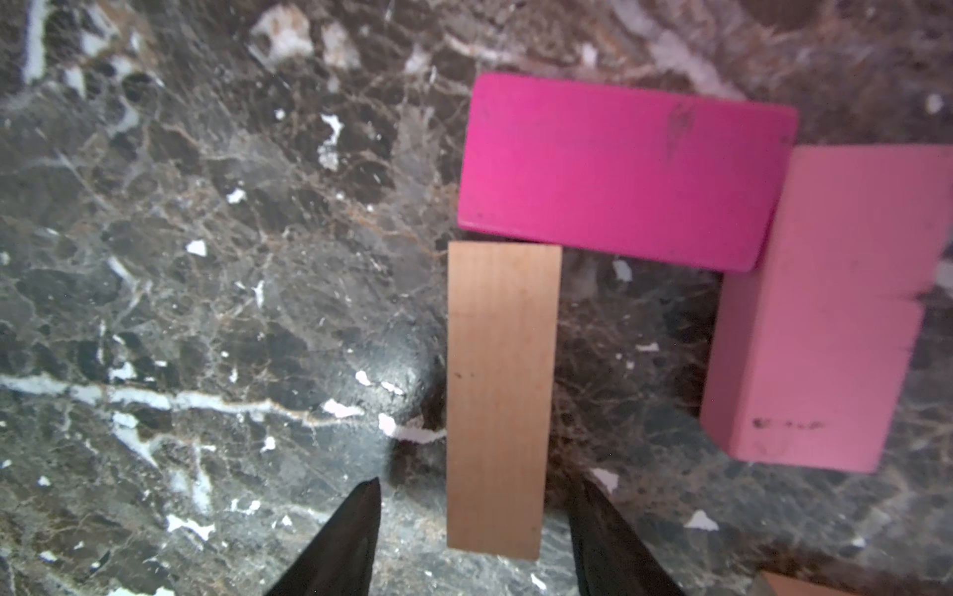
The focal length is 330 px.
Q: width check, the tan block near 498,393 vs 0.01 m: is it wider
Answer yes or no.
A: yes
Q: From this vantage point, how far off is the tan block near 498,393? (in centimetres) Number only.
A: 7.8
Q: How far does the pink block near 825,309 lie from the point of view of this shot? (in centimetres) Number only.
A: 6.5
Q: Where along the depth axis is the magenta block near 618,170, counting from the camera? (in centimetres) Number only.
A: 6.6
